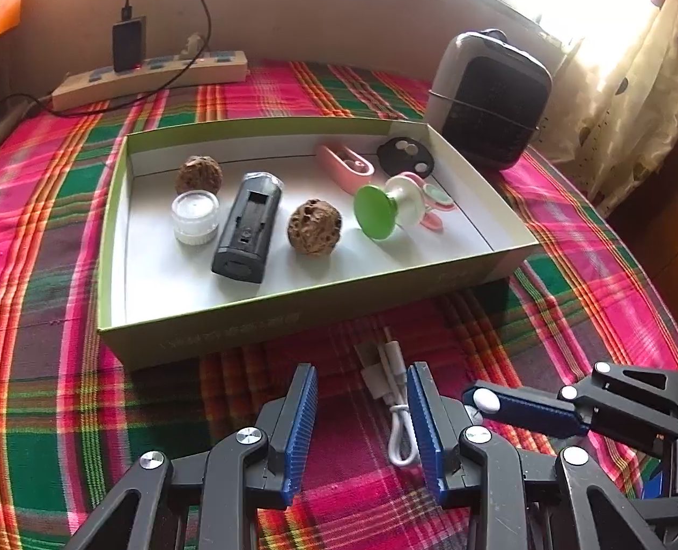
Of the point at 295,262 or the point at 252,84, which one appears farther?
the point at 252,84

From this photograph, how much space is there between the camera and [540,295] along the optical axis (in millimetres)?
208

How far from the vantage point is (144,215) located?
6.89 inches

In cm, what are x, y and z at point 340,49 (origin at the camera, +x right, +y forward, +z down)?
(-0.3, 44.6, -36.8)

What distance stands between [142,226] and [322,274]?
111mm

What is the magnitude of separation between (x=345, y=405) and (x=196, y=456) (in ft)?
0.245

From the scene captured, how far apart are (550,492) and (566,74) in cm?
85.0

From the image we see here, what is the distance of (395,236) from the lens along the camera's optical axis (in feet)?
0.687

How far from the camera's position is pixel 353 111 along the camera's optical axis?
330 mm

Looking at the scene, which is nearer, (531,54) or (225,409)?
(225,409)

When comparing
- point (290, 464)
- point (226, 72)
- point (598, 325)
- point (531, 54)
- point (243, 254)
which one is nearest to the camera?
point (290, 464)

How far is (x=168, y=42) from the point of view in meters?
0.345

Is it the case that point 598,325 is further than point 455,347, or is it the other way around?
point 598,325

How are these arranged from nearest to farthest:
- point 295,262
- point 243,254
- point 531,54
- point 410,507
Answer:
point 410,507 → point 243,254 → point 295,262 → point 531,54

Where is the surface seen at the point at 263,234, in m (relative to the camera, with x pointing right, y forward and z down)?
(-0.038, 0.161, -0.020)

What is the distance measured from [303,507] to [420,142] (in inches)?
11.06

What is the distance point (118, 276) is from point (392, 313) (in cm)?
14.1

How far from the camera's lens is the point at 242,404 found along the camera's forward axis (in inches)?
4.95

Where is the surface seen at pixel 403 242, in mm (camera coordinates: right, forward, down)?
(41, 207, -21)

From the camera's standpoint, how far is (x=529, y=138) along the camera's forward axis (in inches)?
10.97

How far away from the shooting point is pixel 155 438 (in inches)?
4.21

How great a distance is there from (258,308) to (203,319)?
0.021m

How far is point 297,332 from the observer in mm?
152
